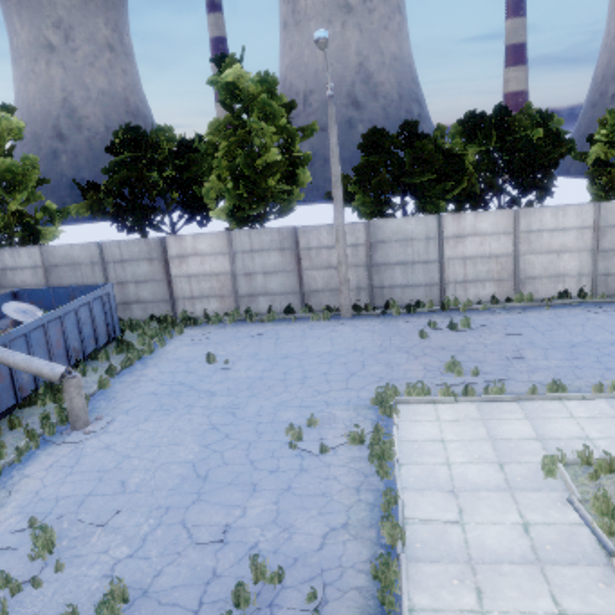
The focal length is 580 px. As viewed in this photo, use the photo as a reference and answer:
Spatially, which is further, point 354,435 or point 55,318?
point 55,318

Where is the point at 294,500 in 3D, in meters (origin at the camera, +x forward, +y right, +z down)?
(10.98, -0.26, 3.66)

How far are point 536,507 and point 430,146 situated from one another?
18401mm

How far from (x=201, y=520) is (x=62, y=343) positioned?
10.8m

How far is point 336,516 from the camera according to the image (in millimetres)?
10375

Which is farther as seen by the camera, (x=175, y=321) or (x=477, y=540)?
(x=175, y=321)

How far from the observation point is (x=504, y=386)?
14.7 meters

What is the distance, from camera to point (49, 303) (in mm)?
23122

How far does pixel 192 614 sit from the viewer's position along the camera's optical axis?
8.34 meters

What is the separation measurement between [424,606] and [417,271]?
16894 millimetres

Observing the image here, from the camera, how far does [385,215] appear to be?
26900mm

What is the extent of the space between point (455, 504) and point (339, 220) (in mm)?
13767

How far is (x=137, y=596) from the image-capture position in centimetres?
877

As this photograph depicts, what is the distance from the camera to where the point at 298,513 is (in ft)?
34.7

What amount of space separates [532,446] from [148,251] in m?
17.9

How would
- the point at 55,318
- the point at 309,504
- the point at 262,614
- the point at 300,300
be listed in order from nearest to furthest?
the point at 262,614 → the point at 309,504 → the point at 55,318 → the point at 300,300

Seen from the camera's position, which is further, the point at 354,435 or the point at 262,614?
the point at 354,435

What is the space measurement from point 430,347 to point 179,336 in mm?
9906

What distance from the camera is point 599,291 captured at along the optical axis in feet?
76.0

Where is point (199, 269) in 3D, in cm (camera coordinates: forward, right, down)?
(2487, -472, -165)

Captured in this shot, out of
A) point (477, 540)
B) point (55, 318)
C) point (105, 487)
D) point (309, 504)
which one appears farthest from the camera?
point (55, 318)

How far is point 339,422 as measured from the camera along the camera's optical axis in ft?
46.2

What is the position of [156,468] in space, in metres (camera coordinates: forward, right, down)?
(12.61, -3.35, 3.53)
